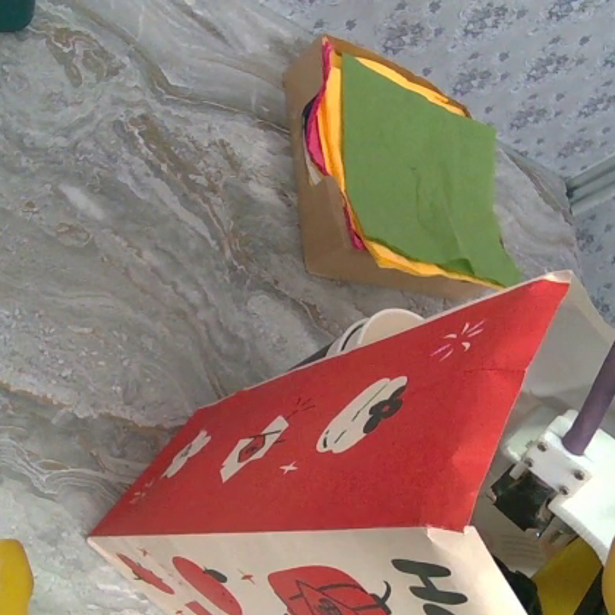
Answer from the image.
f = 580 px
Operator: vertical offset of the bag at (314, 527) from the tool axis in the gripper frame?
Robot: 4.2 centimeters down
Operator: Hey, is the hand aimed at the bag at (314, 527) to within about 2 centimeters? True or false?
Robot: false
